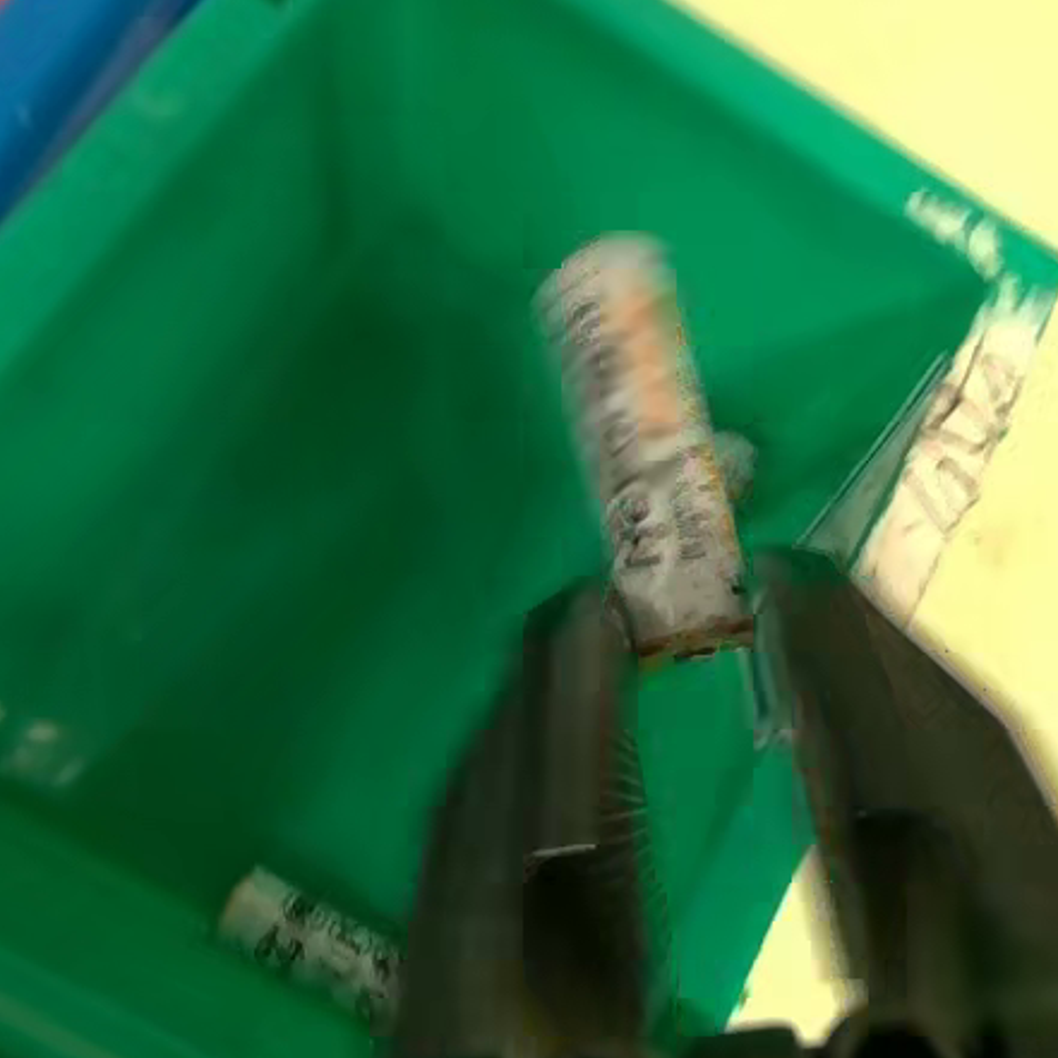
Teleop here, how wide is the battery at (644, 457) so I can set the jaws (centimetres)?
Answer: About 1.5 centimetres.
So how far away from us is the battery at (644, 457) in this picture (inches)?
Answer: 4.1 inches, roughly.
